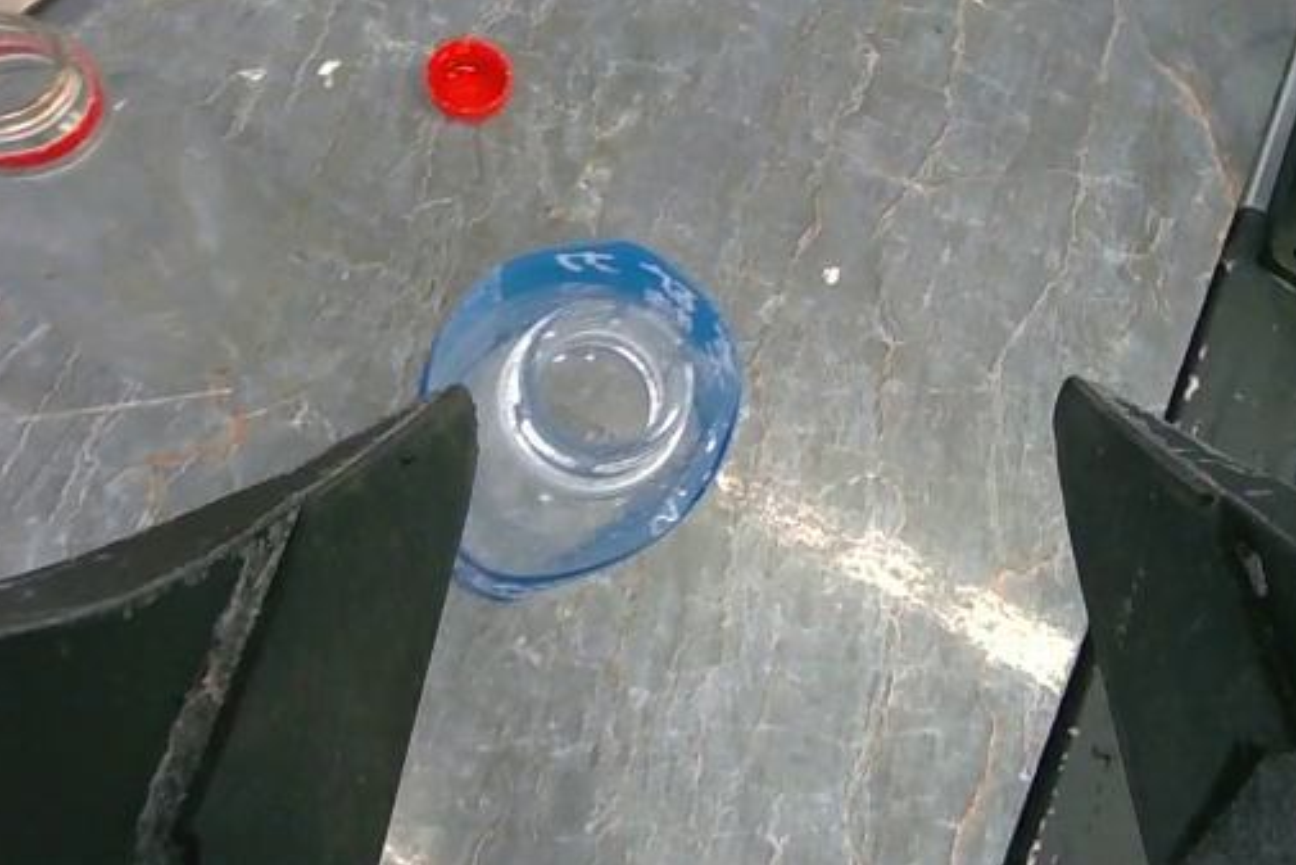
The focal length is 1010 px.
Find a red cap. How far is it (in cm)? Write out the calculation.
Position in the image: (470, 75)
Edges: (427, 79), (511, 79)
Span in pixels = 511 − 427 = 84 px
Real span ≈ 3.0 cm
Distance from the camera = focal length × real span ÷ span in pixels = 1010 × 3.0 ÷ 84 = 36.1 cm
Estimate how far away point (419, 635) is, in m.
0.126
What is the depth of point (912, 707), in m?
0.352
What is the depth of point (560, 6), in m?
0.402
